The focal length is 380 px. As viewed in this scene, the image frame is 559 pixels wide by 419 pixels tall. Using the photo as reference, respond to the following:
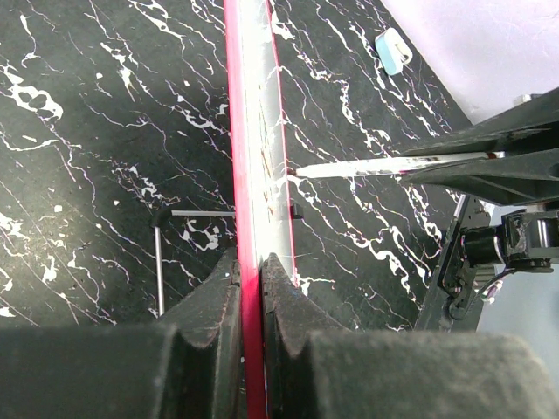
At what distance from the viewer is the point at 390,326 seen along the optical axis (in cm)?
51.6

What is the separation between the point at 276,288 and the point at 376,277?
1.447 ft

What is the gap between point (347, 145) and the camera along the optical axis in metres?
0.532

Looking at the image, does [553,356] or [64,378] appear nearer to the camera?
[64,378]

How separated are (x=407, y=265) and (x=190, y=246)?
13.13 inches

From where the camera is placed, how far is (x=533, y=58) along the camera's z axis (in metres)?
0.640

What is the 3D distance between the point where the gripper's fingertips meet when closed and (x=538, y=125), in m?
0.177

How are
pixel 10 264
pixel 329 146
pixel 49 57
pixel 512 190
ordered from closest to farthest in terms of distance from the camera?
pixel 512 190 → pixel 10 264 → pixel 49 57 → pixel 329 146

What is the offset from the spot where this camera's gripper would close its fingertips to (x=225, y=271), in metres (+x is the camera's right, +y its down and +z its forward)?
(-0.005, 0.000, -0.034)

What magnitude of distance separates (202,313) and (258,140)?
0.265 ft

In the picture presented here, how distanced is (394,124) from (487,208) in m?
0.257

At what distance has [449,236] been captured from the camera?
631mm

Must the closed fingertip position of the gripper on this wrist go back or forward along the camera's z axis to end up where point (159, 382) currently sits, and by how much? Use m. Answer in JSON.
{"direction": "back", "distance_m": 0.115}

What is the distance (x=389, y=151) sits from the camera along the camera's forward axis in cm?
58.5

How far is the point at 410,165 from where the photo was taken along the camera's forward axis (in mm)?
243

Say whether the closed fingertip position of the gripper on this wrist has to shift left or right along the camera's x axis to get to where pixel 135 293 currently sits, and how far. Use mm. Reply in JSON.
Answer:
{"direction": "left", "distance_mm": 120}

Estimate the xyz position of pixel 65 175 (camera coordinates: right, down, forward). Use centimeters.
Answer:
(-18.8, -3.0, 32.0)

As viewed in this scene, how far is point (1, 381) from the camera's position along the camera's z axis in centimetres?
3.0

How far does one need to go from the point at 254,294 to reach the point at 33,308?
260 mm

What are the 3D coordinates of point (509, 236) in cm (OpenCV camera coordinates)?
(33.0, 4.0, 55.8)

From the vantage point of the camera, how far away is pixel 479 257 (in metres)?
0.621

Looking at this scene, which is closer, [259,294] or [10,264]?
[259,294]

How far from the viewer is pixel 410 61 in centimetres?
63.2

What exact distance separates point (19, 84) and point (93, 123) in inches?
2.61

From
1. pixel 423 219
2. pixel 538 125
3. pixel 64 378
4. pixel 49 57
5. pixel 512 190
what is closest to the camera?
pixel 64 378

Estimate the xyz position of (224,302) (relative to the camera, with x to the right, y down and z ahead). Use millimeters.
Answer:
(-13, 22, 90)

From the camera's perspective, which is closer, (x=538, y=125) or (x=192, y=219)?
(x=538, y=125)
